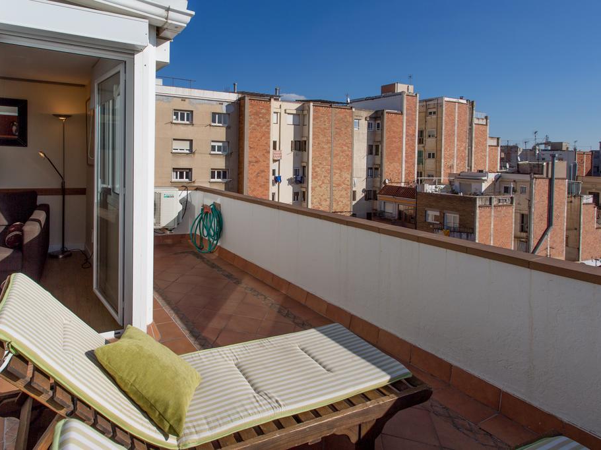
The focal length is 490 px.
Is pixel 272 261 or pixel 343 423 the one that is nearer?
pixel 343 423

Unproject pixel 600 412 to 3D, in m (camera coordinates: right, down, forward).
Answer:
(1.49, 0.93, 2.48)

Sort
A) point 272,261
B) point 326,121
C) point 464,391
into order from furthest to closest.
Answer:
1. point 326,121
2. point 272,261
3. point 464,391

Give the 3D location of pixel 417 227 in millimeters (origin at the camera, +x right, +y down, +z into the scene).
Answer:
(11015, 249, 46787)

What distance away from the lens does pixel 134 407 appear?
1.86m

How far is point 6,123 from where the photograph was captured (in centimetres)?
594

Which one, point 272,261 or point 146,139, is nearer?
point 146,139

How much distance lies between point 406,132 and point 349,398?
51.4 m

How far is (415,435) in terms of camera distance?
8.68 feet

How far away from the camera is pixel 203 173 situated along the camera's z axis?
3876 cm

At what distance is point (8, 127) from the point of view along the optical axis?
19.5ft

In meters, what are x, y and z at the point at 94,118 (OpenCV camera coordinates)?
(-1.98, -1.02, 4.68)

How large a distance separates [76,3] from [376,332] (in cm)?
320

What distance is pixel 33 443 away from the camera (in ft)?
6.60

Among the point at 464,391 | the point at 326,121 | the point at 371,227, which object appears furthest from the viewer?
the point at 326,121

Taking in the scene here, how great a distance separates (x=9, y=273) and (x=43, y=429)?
267cm

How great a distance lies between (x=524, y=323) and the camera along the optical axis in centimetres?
284

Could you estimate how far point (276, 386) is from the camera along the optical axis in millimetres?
2233

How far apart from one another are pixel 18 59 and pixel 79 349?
3.93 m

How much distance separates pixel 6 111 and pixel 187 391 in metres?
5.38

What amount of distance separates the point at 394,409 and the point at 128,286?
2.34 metres

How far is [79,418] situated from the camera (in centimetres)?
160
